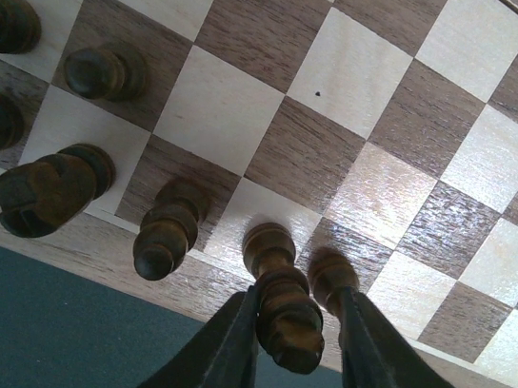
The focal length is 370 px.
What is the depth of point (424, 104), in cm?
12.2
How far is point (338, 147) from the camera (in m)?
0.123
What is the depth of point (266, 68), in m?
0.113
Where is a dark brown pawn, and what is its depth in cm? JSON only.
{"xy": [8, 122], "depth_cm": 10.3}
